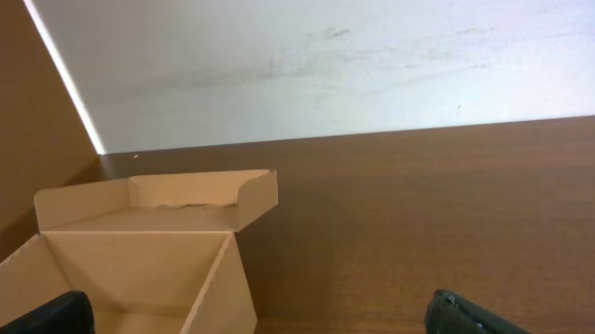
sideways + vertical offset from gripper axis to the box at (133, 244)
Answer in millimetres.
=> 111 to the left, 103 down
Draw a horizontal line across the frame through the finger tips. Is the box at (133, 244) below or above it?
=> above
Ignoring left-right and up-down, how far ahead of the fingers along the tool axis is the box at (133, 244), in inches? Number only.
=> 6.8
